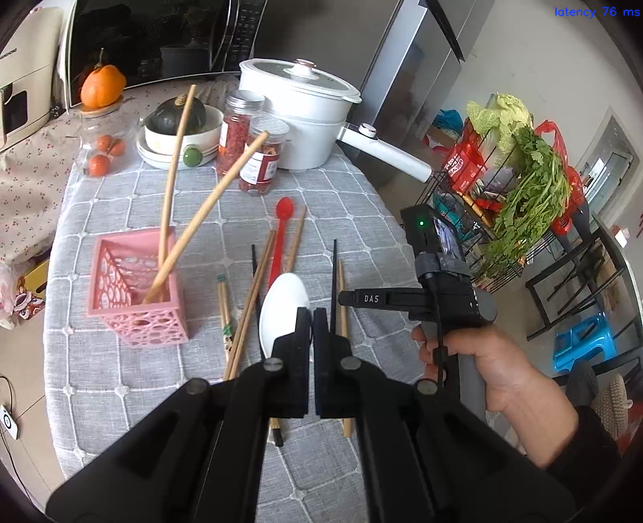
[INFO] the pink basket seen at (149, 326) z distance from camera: 0.167 metres
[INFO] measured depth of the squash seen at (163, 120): 0.310 metres
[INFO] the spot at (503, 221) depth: 0.304 metres
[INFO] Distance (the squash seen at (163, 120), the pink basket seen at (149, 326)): 0.329 metres
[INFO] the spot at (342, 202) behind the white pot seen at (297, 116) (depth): 0.090 metres
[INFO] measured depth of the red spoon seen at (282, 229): 0.349 metres
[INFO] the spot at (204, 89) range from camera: 0.488 metres
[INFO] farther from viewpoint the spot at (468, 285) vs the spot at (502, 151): The spot at (502, 151)
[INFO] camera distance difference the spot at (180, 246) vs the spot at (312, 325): 0.029 metres
